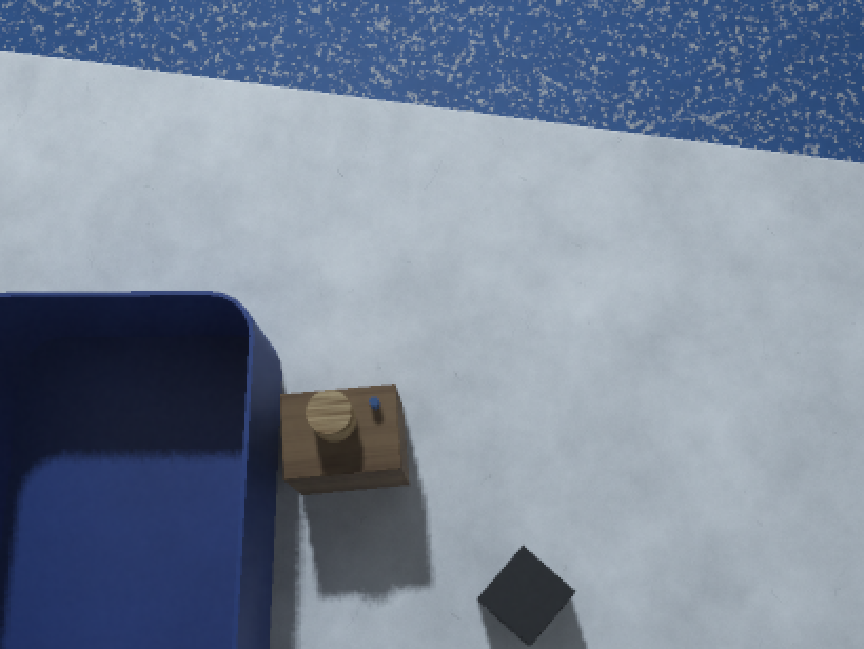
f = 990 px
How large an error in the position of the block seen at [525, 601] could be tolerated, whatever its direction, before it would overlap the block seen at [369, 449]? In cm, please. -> around 7.7 centimetres
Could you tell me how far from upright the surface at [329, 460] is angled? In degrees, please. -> around 90°
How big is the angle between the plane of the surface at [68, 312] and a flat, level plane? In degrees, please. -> around 90°
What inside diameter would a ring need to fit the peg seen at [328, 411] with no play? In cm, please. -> around 2.5 centimetres
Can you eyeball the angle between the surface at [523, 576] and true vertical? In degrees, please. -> around 90°
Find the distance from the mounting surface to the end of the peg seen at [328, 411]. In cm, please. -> around 2.2 centimetres
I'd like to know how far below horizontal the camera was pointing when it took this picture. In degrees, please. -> around 72°
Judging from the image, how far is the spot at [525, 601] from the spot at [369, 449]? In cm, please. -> around 12.1 centimetres
